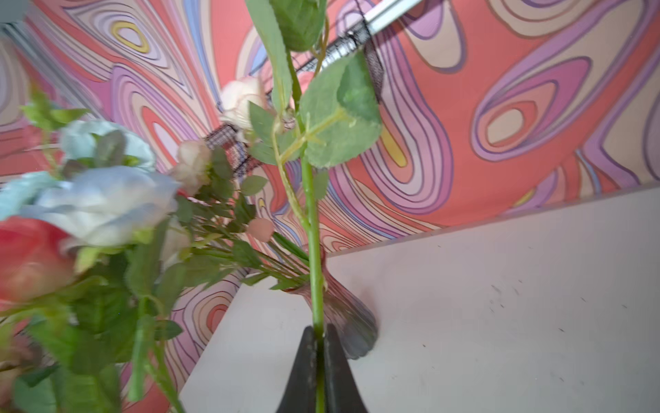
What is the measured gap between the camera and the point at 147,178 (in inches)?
6.63

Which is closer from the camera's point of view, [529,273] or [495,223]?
[529,273]

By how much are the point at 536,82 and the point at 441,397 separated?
1.637 ft

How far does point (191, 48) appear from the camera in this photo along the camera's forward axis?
54.1 cm

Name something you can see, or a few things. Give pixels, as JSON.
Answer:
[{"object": "tinted glass vase", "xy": [351, 322]}]

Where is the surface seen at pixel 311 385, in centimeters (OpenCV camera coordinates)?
(-0.1, 4.7, 6.4)

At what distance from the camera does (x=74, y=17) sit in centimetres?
57.4

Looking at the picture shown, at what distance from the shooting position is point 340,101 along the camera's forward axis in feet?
0.255

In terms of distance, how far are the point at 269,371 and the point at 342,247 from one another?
0.372 meters

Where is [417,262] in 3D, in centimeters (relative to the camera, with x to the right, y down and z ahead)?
(23.6, 12.3, 54.0)

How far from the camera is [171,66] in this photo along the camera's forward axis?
1.910ft

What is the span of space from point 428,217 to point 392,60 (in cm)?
35.7

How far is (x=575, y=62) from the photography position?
361mm

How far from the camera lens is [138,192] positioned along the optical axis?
6.44 inches

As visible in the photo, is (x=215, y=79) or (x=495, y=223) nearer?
(x=495, y=223)

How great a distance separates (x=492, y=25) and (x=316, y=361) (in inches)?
20.28

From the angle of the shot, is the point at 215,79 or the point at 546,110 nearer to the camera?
the point at 546,110

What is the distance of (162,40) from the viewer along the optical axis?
1.803 feet
